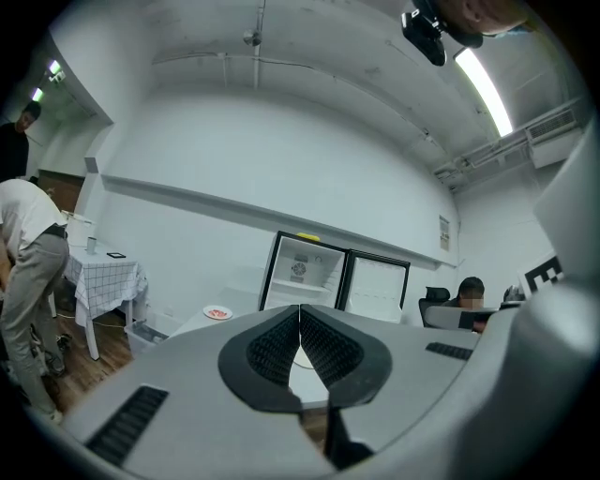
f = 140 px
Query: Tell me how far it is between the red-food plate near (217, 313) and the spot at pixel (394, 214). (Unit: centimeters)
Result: about 187.2 centimeters
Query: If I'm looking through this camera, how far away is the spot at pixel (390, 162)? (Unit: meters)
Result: about 1.575 meters
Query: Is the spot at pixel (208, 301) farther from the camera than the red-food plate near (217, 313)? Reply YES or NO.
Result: YES
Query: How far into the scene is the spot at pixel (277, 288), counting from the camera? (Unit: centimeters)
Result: about 86.1 centimeters
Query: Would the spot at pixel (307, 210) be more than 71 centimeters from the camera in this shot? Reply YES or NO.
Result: YES
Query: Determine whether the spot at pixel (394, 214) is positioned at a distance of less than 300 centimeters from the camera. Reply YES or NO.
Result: YES
